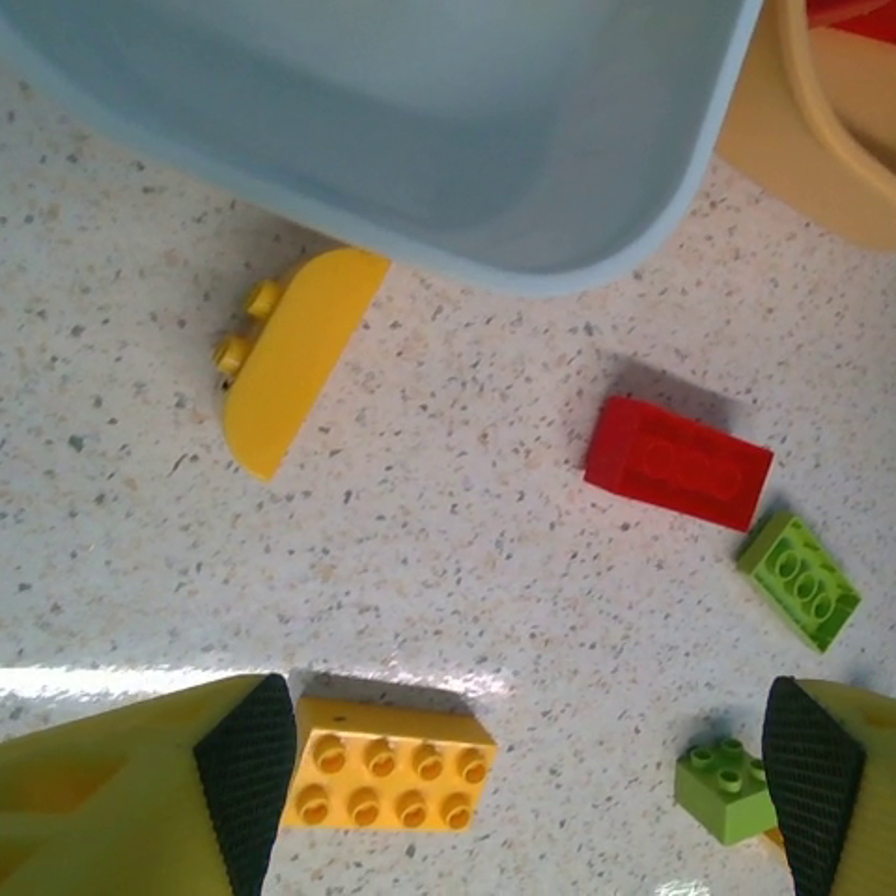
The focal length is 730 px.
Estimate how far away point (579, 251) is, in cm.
17.8
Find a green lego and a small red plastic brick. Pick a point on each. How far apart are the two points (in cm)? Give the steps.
Green lego: pixel (790, 568), depth ≈ 29.7 cm
Small red plastic brick: pixel (650, 456), depth ≈ 24.0 cm
Gap across the image ≈ 8.2 cm
Depth gap = 29.7 - 24.0 = 5.7 cm
Straight-line distance = √(gap across the image² + depth gap²) = √(8.2² + 5.7²) = 10.0 cm
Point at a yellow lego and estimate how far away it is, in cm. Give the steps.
Location: (379, 766)
Edge pixels: (384, 829), (397, 709)
Apparent size = √((397 - 384)² + (829 - 709)²) = 121 px
Actual size ≈ 3.6 cm
Depth = focal length × actual size / apparent size = 730 × 3.6 / 121 = 21.7 cm
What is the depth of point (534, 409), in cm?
24.3
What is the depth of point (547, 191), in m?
0.218
